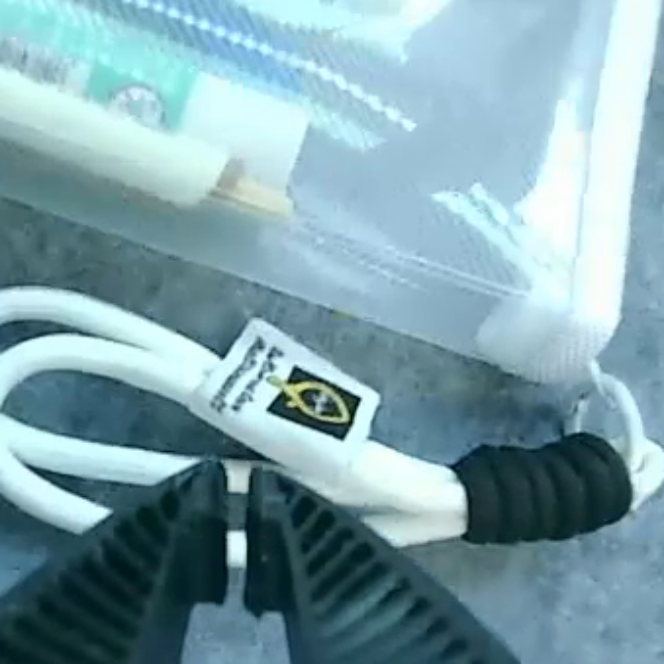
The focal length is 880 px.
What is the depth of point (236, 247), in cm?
16.3
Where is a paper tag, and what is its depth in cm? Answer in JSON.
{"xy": [290, 400], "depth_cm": 14.4}
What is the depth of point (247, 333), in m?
0.15
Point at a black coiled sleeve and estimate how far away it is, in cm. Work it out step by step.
Pixel: (543, 484)
Opposite edges: (537, 448), (549, 539)
Size in pixels = √((549 - 537)² + (539 - 448)²) = 92 px
Physical size ≈ 1.6 cm
Distance = focal length · physical size / size in pixels = 880 · 1.6 / 92 = 15.3 cm
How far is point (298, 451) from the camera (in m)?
0.14
